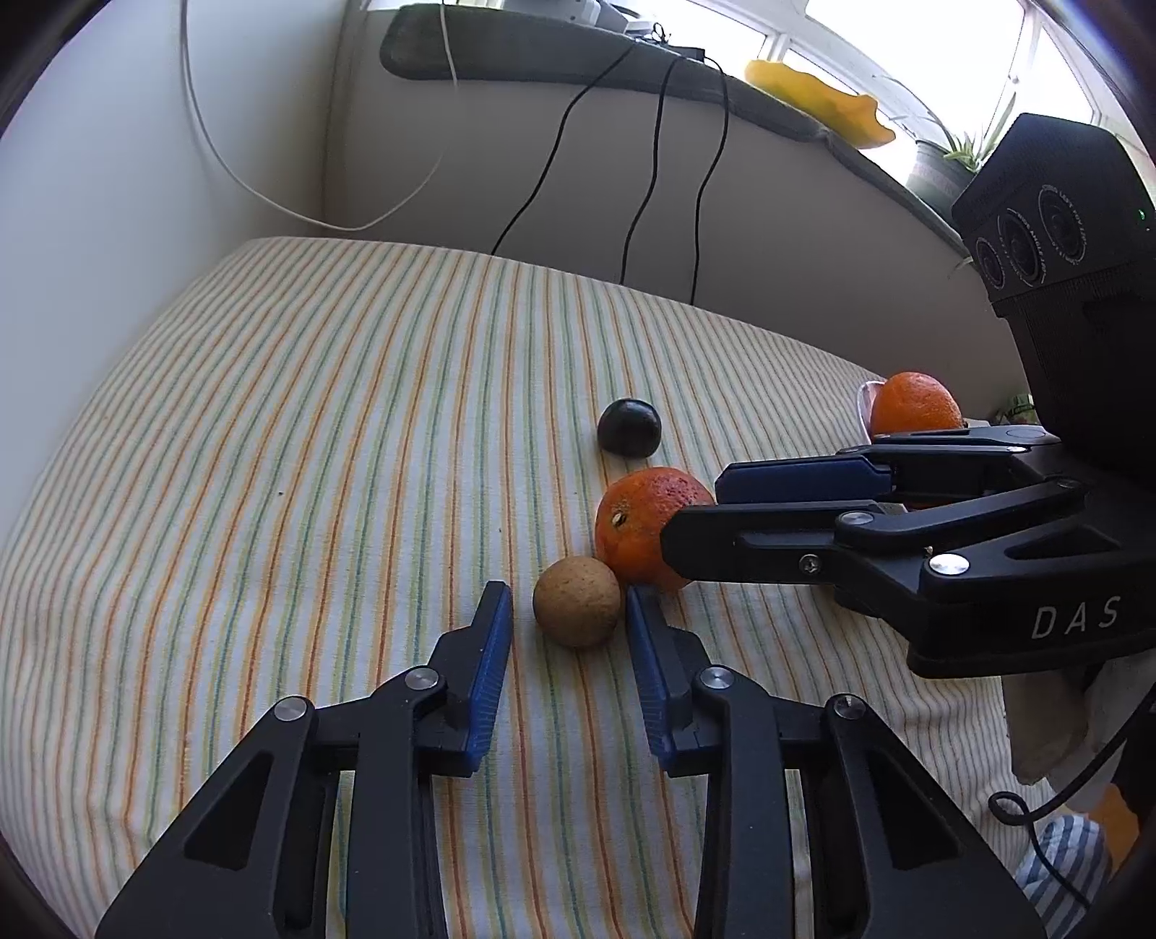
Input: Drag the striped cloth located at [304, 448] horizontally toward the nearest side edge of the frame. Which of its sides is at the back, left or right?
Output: right
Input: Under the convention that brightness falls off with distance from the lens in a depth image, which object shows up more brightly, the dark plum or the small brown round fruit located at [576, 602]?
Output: the small brown round fruit
